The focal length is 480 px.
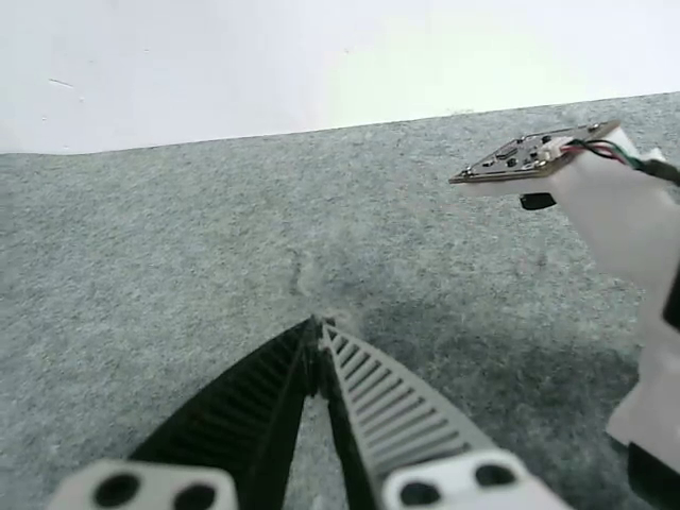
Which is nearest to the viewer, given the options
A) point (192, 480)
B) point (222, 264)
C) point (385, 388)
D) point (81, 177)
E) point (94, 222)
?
point (192, 480)

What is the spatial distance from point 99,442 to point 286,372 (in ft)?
0.585

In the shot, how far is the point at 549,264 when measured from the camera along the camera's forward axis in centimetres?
28.0

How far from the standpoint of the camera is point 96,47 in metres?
0.441

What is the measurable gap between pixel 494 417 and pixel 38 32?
49.5 centimetres

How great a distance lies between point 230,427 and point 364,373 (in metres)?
0.033

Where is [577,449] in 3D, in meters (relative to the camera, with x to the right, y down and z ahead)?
(0.098, 0.080, 0.198)

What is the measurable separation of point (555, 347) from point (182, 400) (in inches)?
7.52

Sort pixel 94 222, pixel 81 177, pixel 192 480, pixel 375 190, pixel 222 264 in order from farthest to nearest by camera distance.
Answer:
1. pixel 81 177
2. pixel 94 222
3. pixel 375 190
4. pixel 222 264
5. pixel 192 480

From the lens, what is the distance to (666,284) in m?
0.128

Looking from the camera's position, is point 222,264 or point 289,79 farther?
point 289,79

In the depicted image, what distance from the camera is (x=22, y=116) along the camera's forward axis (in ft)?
1.632

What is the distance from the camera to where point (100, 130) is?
49.8cm

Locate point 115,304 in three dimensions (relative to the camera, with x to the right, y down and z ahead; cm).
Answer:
(-15.0, 3.2, 32.0)

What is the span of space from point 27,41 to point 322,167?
0.304 metres

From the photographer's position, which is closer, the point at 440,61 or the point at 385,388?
the point at 385,388

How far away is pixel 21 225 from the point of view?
422 mm

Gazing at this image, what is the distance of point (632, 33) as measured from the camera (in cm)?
38.5

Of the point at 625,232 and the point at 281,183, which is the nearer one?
the point at 625,232

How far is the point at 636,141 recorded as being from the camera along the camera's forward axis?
0.363 m

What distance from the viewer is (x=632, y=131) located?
373mm

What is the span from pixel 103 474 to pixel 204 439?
0.019 metres

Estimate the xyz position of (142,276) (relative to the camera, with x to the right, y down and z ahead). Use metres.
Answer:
(-0.139, 0.015, 0.337)
